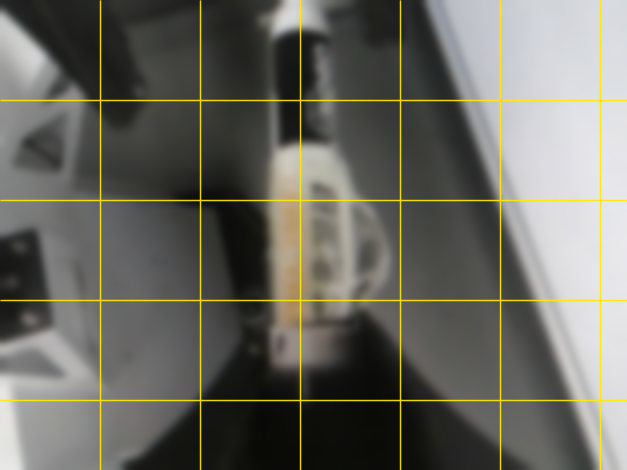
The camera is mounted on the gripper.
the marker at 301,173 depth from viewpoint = 12.1 cm
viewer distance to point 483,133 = 45.5 cm
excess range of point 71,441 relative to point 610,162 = 13.6 cm
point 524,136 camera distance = 42.2 cm
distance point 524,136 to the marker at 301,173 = 35.0 cm
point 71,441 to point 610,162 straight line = 50.5 cm
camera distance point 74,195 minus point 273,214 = 48.4 cm
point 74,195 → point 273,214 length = 55.1 cm
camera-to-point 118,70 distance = 11.8 cm
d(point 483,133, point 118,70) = 38.9 cm
